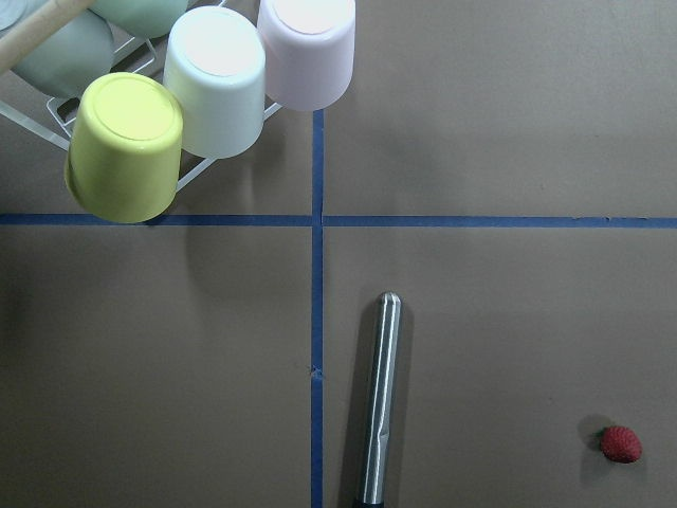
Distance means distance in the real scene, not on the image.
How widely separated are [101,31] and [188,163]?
122mm

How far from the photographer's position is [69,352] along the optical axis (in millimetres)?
423

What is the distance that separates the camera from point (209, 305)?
0.43 metres

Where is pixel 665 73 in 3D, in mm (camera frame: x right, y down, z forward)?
(309, -173, 462)

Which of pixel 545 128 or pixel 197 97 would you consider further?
pixel 545 128

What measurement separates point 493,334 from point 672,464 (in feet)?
0.64

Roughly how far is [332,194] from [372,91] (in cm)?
10.2

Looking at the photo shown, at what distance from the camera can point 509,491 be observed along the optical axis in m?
0.43

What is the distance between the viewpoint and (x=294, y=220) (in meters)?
0.44

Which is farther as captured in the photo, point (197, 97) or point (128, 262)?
point (128, 262)

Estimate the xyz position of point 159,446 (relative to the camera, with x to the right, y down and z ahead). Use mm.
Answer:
(-154, 162, 420)

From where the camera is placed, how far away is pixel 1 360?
0.42 m

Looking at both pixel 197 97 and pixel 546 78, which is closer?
pixel 197 97

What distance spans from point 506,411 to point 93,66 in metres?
0.43

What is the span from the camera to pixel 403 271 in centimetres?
43.9

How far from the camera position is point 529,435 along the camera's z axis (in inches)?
16.96

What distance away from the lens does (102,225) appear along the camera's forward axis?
433 millimetres

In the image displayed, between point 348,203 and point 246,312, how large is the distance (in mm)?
132

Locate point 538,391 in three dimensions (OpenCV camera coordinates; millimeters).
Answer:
(176, 118, 434)

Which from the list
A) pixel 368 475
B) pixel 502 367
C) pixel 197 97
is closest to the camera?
pixel 197 97

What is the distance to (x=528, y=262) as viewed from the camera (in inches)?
17.45

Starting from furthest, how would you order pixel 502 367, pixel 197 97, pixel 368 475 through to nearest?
pixel 502 367, pixel 368 475, pixel 197 97

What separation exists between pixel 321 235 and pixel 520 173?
19.1 cm
